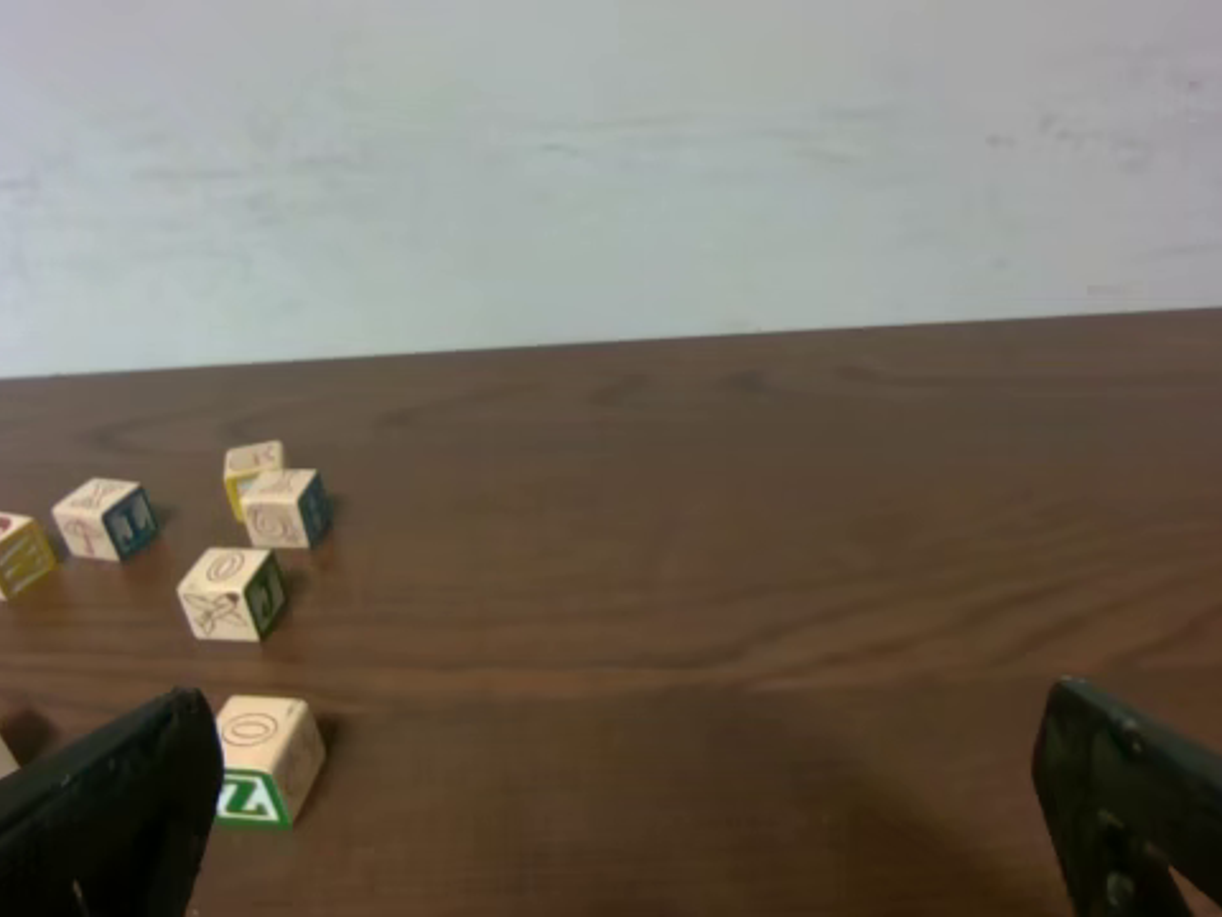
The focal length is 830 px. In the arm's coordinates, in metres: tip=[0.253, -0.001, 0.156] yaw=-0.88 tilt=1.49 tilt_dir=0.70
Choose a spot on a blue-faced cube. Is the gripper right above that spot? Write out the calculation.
Blue-faced cube: pixel (105, 523)
Spot straight below the gripper: below the image
Error right in the image ≈ -0.257 m
Error up in the image ≈ 0.262 m
Image right, in the arm's axes = (cos(yaw), sin(yaw)) = (cos(-0.88), sin(-0.88)) = (0.637, -0.771)
Image up, in the arm's axes = (-sin(yaw), cos(yaw)) = (0.771, 0.637)
Move = error right × image right + error up × image up = -0.257 × (0.637, -0.771) + 0.262 × (0.771, 0.637) = (0.038, 0.365) m
Goal = tip + move = (0.253, -0.001) + (0.038, 0.365) = (0.291, 0.364) m
Length of the move = √(0.038² + 0.365²) = 0.367 m
Lined up (within 0.02 m)? 0.367 ≥ 0.02, so no
